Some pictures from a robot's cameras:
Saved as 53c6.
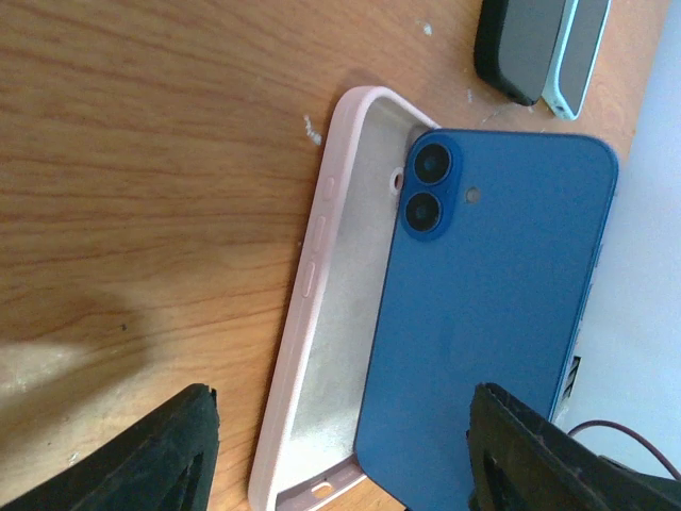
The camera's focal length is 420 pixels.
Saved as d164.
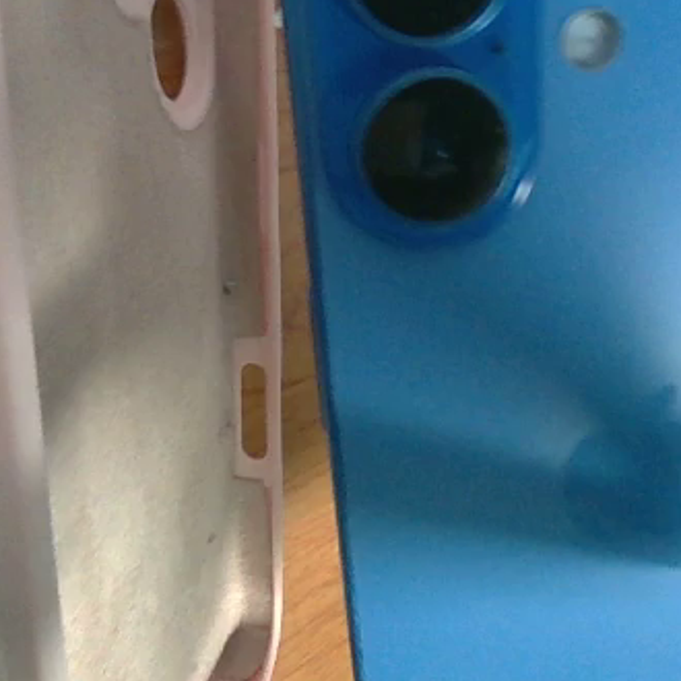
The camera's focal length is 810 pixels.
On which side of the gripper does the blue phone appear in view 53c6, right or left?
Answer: right
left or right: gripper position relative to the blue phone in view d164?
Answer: left
